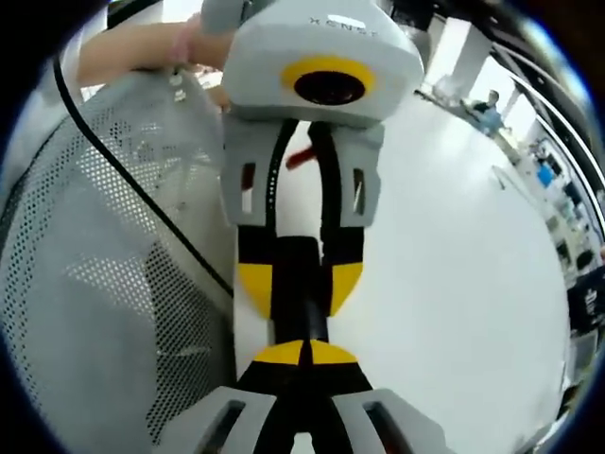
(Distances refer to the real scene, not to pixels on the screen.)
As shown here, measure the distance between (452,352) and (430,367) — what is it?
3.3 centimetres

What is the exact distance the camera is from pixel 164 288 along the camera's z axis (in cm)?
13.4

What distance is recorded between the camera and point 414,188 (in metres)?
0.230

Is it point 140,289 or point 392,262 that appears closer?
point 140,289

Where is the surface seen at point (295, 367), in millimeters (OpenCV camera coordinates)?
(-3, 52, 73)

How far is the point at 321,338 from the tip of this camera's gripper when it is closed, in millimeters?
9

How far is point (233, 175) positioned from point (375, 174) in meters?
0.077

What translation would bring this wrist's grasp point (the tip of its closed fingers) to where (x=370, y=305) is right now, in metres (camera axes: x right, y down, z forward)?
(0.045, -0.005, 0.027)

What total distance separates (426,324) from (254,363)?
158 millimetres

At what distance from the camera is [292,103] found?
64mm

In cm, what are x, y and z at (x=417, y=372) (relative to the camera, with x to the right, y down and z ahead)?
(10.1, 11.2, 12.8)

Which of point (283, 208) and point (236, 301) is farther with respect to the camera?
point (283, 208)

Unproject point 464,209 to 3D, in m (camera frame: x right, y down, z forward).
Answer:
(0.251, -0.054, 0.232)

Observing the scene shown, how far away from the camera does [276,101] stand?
0.062m

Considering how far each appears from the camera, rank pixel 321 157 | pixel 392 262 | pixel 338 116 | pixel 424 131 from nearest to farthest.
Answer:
pixel 338 116
pixel 321 157
pixel 392 262
pixel 424 131

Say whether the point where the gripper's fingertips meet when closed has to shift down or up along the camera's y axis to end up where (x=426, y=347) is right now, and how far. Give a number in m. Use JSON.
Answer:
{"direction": "down", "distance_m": 0.039}

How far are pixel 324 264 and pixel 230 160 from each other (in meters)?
0.080

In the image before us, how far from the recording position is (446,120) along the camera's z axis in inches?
17.77

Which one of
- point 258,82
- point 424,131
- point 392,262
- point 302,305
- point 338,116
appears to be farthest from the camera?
point 424,131

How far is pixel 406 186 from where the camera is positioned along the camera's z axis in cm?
22.8

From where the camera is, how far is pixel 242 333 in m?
0.130

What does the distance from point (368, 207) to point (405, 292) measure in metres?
0.101

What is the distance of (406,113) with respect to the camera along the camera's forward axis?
37.6 centimetres

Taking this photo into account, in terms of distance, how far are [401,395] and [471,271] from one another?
0.169 meters

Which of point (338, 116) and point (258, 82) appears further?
point (338, 116)

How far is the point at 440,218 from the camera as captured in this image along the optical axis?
0.212m

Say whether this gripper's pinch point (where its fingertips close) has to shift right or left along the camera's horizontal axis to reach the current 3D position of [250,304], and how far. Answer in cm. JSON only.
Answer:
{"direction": "left", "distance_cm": 5.0}
